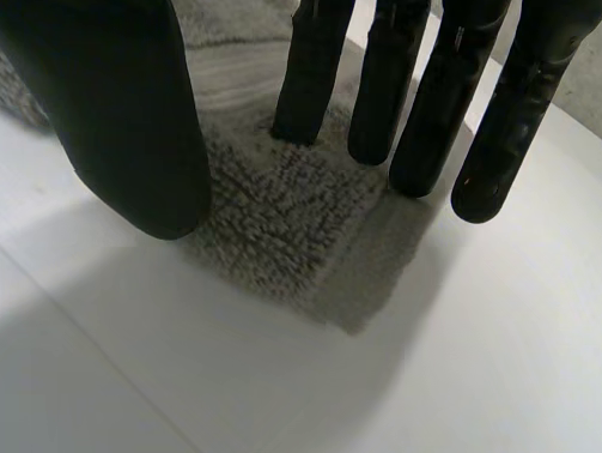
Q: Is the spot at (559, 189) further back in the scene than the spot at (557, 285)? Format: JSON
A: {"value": true}
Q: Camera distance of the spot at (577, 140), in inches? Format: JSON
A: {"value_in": 18.4}
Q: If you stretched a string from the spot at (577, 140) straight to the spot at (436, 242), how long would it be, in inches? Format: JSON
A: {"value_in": 10.6}
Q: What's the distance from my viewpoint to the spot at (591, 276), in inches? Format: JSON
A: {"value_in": 13.9}
